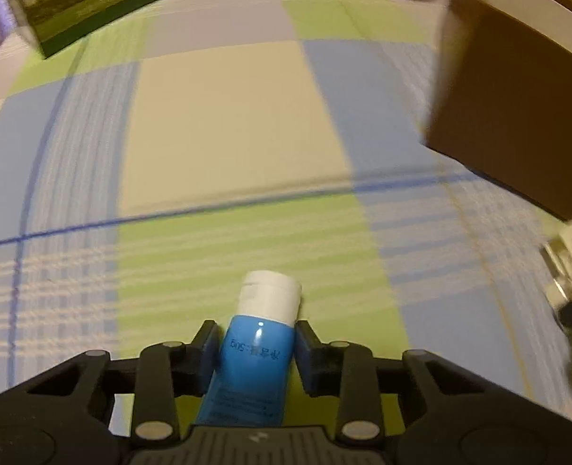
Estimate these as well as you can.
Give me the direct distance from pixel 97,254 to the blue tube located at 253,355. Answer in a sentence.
The distance separating pixel 97,254 and the blue tube located at 253,355 is roughly 0.114 m.
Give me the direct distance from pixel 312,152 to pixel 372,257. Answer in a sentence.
The distance separating pixel 312,152 and pixel 372,257 is roughly 0.081 m.
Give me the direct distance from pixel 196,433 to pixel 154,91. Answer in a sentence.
The distance separating pixel 196,433 and pixel 154,91 is roughly 0.262 m.
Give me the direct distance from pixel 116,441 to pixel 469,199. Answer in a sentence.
The distance separating pixel 116,441 and pixel 469,199 is roughly 0.243 m.
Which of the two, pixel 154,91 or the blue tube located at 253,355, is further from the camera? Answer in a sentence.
Between pixel 154,91 and the blue tube located at 253,355, the greater distance from the camera belongs to pixel 154,91.
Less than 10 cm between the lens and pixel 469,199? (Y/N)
N
